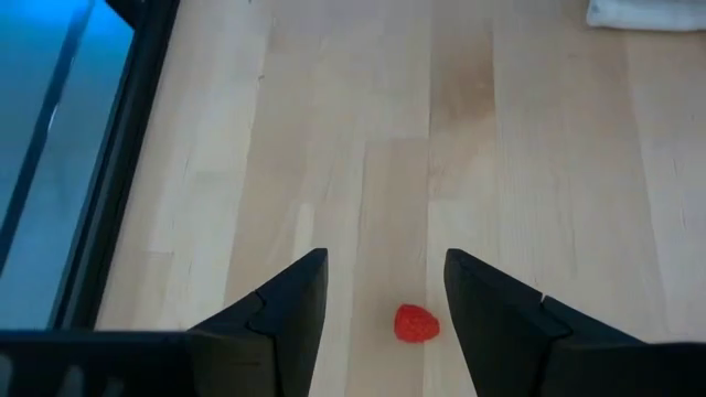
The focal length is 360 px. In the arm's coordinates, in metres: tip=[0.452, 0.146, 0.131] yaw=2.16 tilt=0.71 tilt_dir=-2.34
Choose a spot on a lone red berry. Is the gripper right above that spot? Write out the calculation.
Lone red berry: at (416, 323)
Going straight down, the gripper lands at: (408, 298)
Gap right in the picture ~ 0.004 m
Gap up in the picture ~ -0.015 m
Picture right, in the arm's axes = (cos(yaw), sin(yaw)) = (cos(2.16), sin(2.16)) = (-0.556, 0.831)
Picture up, in the arm's axes = (-sin(yaw), cos(yaw)) = (-0.831, -0.556)
Move = gap right * picture right + gap up * picture up = 0.004 * (-0.556, 0.831) + (-0.015) * (-0.831, -0.556) = (0.010, 0.012) m
Target = tip + move = (0.452, 0.146) + (0.010, 0.012) = (0.462, 0.158) m
Length of the move = sqrt(0.010**2 + 0.012**2) = 0.016 m
Lined up (within 0.02 m)? 0.016 < 0.02, so yes
